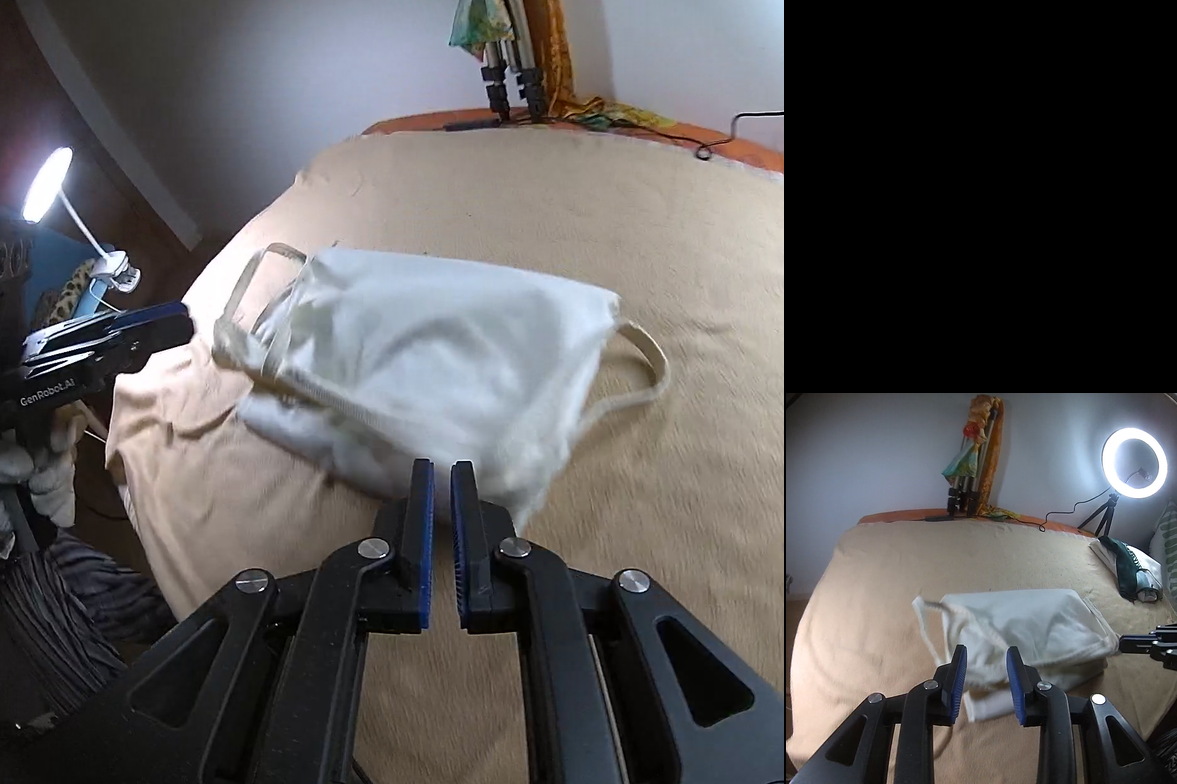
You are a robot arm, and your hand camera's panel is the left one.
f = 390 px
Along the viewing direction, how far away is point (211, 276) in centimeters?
46.3 centimeters
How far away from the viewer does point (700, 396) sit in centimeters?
18.4 centimeters
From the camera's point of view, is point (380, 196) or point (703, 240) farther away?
Point (380, 196)
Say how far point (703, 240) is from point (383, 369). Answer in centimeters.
27.5 centimeters
